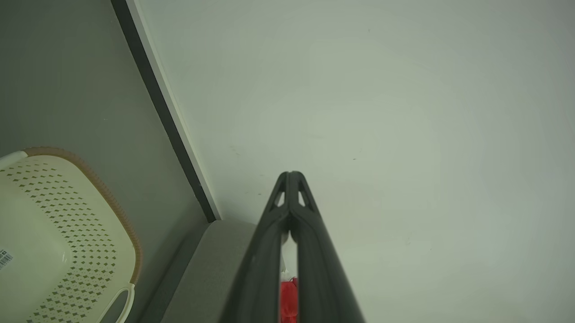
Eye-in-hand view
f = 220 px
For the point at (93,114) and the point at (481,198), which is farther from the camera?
Between the point at (93,114) and the point at (481,198), the object deeper in the scene is the point at (481,198).

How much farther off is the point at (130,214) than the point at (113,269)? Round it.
The difference in camera distance, the point at (130,214) minus the point at (113,269), is 7 in.

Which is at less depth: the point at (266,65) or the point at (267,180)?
In the depth comparison of the point at (266,65) and the point at (267,180), the closer one is the point at (266,65).

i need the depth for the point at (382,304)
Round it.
The range from the camera to the point at (382,304) is 41 in.

